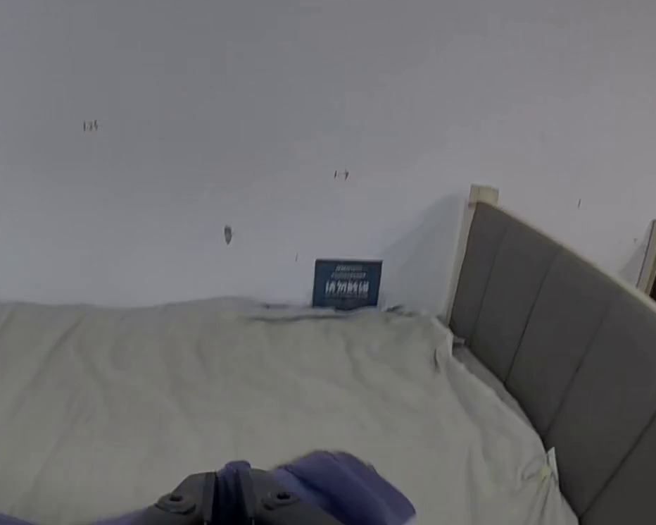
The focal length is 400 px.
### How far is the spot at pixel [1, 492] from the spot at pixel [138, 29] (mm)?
approx 961 millimetres

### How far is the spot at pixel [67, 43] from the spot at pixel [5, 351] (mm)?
approx 751 millimetres

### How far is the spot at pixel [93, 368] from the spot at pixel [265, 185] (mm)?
approx 565 millimetres

